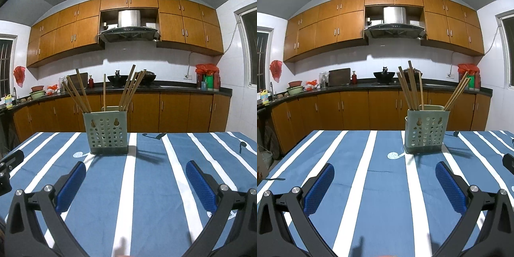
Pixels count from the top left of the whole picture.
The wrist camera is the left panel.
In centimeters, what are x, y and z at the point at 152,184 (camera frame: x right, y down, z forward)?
(5.3, 13.0, 25.8)

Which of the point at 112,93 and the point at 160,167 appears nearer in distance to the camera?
the point at 160,167

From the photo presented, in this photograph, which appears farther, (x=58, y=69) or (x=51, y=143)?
(x=58, y=69)

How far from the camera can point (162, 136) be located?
49.1 centimetres

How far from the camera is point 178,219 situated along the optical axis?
0.526ft

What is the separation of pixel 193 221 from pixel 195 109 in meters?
1.571

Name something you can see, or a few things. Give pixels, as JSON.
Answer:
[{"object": "cloth", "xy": [243, 145]}]

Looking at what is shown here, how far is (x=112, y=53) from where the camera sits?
1757 millimetres

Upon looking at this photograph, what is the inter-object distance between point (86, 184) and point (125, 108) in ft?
0.735

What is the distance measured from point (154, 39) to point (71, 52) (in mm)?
1380

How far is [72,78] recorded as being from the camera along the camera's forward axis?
6.166 feet

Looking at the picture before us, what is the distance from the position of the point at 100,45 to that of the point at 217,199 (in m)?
2.038

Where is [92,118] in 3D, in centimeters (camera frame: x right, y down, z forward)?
(-10.4, -2.8, 33.8)

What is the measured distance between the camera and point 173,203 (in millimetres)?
198

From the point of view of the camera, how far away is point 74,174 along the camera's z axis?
8.9 centimetres

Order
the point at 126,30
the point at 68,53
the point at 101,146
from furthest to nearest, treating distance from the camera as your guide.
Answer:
1. the point at 68,53
2. the point at 126,30
3. the point at 101,146

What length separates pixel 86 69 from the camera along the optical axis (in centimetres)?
187.6

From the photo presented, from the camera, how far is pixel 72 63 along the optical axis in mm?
1842
